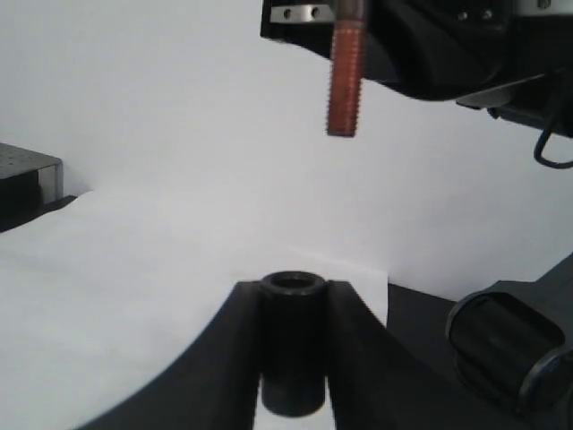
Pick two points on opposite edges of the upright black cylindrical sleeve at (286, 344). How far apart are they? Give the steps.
Physical size ≈ 1.5 cm
Edge pixels: (262, 344), (326, 344)
Apparent size = 326 - 262 = 64 px
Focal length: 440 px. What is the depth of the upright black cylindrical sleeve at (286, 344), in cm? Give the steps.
Depth = focal length × physical size / apparent size = 440 × 1.5 / 64 = 10.3 cm
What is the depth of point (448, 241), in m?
0.704
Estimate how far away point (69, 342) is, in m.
0.482
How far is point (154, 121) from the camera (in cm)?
76.8
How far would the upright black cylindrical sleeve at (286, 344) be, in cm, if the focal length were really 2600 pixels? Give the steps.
Depth = focal length × physical size / apparent size = 2600 × 1.5 / 64 = 60.9 cm
